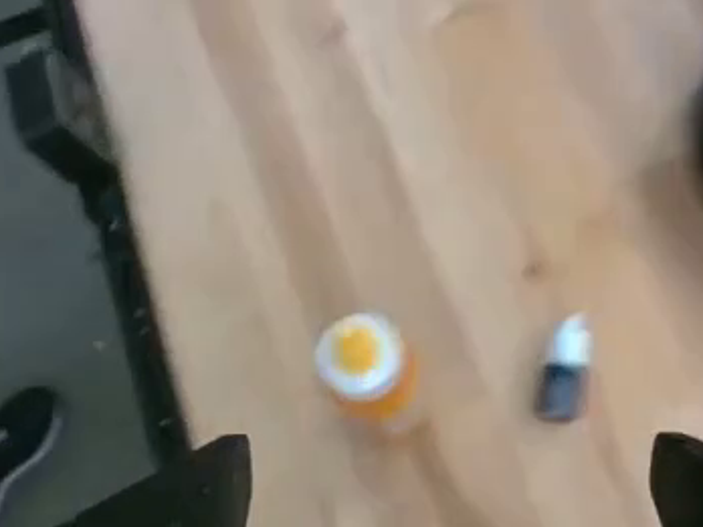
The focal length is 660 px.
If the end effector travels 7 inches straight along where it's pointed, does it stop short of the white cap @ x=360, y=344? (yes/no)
no

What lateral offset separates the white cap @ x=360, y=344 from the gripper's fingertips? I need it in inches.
left 1.0 inches

